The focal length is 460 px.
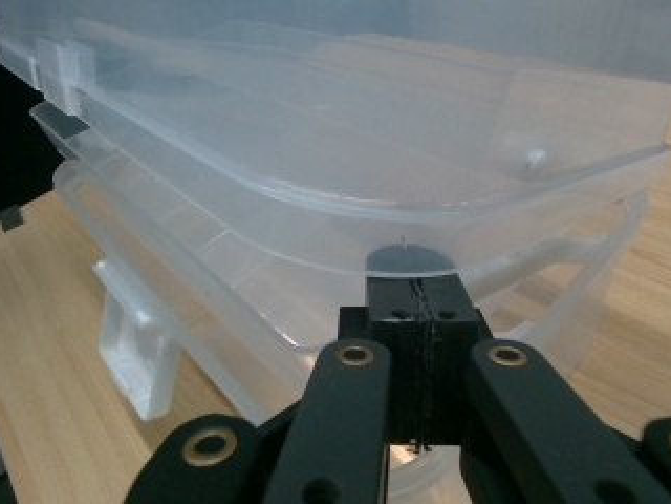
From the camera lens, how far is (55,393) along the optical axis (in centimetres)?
31.3

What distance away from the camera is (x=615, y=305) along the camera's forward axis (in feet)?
0.851

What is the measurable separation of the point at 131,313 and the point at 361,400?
0.594ft

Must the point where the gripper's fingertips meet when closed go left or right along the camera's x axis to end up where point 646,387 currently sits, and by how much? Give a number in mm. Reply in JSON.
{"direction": "right", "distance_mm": 143}

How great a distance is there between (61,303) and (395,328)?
14.92 inches

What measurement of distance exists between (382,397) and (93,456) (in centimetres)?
27.2

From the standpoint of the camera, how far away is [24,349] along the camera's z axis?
0.352 m

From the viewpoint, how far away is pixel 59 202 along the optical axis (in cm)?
50.7

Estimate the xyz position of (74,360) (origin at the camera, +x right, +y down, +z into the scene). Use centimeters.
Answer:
(-18.2, 7.6, 33.1)

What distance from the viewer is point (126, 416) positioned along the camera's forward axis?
28.4 centimetres

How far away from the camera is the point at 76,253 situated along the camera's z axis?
1.412 ft

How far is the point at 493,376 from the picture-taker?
0.066m

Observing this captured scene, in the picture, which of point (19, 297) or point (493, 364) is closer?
point (493, 364)

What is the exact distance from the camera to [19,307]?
390mm

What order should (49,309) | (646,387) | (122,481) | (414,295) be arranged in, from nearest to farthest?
1. (414,295)
2. (646,387)
3. (122,481)
4. (49,309)

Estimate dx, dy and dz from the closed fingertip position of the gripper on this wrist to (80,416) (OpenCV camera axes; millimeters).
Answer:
(-174, 96, 182)

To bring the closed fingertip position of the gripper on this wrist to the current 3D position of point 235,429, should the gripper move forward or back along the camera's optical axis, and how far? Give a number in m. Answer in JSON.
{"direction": "back", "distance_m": 0.051}

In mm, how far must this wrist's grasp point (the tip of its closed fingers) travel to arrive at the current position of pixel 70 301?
355

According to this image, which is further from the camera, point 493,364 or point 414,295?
point 414,295

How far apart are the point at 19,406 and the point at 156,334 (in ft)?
0.578

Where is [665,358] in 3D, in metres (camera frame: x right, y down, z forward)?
(0.175, 0.056, 0.229)

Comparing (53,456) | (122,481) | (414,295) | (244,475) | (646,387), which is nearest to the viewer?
(244,475)

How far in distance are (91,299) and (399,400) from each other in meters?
0.358

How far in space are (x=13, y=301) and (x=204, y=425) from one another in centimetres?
42.1

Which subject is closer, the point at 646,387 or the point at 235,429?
the point at 235,429

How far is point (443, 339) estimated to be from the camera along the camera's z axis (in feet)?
0.264

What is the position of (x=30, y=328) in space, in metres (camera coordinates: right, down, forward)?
(-0.236, 0.059, 0.368)
